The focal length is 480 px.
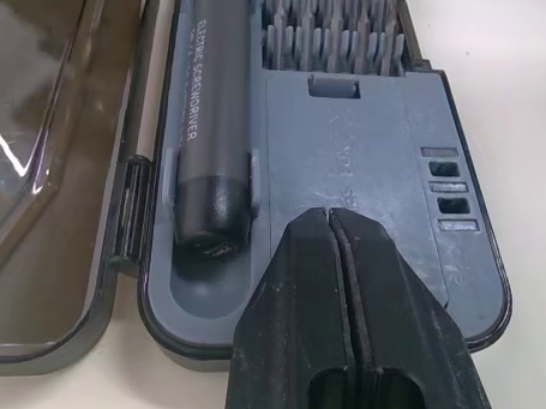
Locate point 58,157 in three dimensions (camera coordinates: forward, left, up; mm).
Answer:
(127, 57, 13)

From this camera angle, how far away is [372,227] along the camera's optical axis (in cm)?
8.0

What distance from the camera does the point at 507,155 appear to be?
5.93 inches

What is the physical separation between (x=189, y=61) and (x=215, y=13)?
16 mm

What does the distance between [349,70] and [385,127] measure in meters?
0.025

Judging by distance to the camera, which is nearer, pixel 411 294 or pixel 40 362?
pixel 411 294

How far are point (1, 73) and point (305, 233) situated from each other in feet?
0.376

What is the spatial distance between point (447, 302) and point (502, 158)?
7.2 cm

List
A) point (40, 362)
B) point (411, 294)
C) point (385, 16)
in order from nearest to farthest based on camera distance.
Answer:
1. point (411, 294)
2. point (40, 362)
3. point (385, 16)

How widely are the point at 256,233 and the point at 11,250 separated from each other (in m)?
0.061

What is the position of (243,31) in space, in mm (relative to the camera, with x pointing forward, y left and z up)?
(124, 8, 46)

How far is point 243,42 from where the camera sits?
123 millimetres

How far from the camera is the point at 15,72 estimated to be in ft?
0.465

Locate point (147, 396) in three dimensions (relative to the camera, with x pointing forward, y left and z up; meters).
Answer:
(0.109, 0.028, -0.044)

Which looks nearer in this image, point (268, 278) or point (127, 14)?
point (268, 278)

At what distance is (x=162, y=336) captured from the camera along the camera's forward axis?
9.3cm

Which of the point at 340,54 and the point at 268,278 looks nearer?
the point at 268,278

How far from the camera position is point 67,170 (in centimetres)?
12.6

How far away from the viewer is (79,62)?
14.6cm

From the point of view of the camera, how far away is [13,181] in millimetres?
123

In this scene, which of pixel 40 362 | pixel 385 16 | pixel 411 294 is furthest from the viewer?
pixel 385 16

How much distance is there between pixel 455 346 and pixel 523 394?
7.3 centimetres

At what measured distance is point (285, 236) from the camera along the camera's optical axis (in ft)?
0.271
